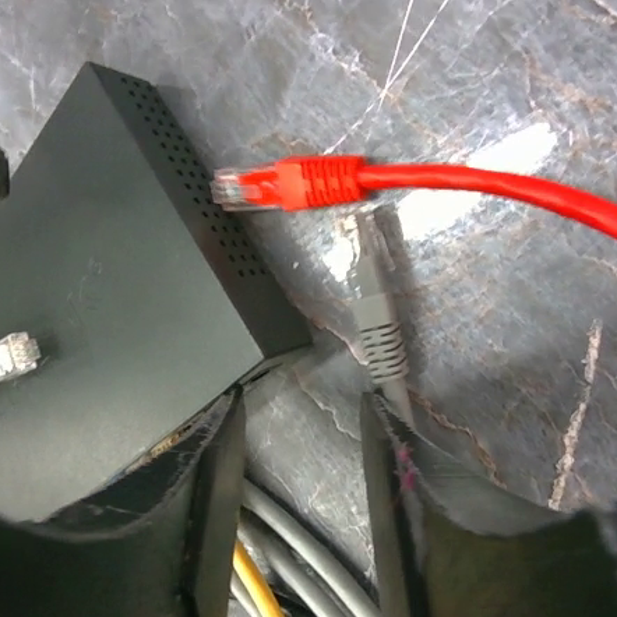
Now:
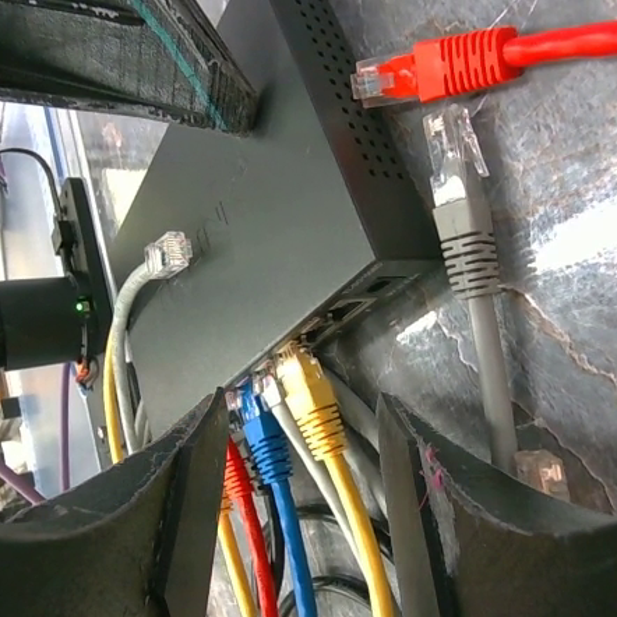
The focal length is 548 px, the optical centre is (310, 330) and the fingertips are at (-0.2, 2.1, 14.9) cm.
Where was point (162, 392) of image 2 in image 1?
[6, 504]
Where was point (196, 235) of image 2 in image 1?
[41, 336]
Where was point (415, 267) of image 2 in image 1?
[294, 354]
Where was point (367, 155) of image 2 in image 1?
[233, 256]
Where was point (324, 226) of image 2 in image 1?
[203, 324]
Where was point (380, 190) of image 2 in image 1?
[251, 287]
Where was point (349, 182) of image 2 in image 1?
[224, 282]
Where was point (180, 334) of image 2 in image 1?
[27, 439]
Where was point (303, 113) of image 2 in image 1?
[165, 218]
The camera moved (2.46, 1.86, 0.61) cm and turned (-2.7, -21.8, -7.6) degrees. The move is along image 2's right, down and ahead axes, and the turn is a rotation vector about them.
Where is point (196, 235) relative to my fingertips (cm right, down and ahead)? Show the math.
In image 1: (41, 336)
Lens distortion: small
With the camera's turn undone = (41, 336) rotated by (2.7, 21.8, 7.6) degrees = (271, 292)
Shift in x = 271 − 196 = 75 px
Pixels from centre = 271 − 310 = -39 px
Depth = (focal length × move right − pixels from centre × move ahead) / shift = (548 × 2.46 − (-39) × 0.61) / 75 = (1348.08 − (-23.79)) / 75 = 1371.87 / 75 = 18.3 cm
Right of the camera = (x − centre x) × depth / focal length = (196 − 310) × 18.3 / 548 = -3.8 cm
Down from the camera = (y − centre y) × depth / focal length = (235 − 330) × 18.3 / 548 = -3.2 cm
Offset = (right, down, depth) − fingertips = (-3.8, -3.2, 18.3) − (-0.2, 2.1, 14.9) = (-3.6, -5.3, 3.4) cm
If I closed now, would that point be between the fingertips? no
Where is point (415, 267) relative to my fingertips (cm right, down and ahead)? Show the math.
In image 1: (294, 354)
Lens distortion: small
With the camera's turn undone = (294, 354) rotated by (2.7, 21.8, 7.6) degrees = (509, 341)
Shift in x = 509 − 415 = 94 px
Pixels from centre = 509 − 310 = 199 px
Depth = (focal length × move right − pixels from centre × move ahead) / shift = (548 × 2.46 − 199 × 0.61) / 94 = (1348.08 − 121.39) / 94 = 1226.69 / 94 = 13.0 cm
Right of the camera = (x − centre x) × depth / focal length = (415 − 310) × 13.0 / 548 = 2.5 cm
Down from the camera = (y − centre y) × depth / focal length = (267 − 330) × 13.0 / 548 = -1.5 cm
Offset = (right, down, depth) − fingertips = (2.5, -1.5, 13.0) − (-0.2, 2.1, 14.9) = (2.7, -3.6, -1.9) cm
If I closed now, would that point be between the fingertips? no
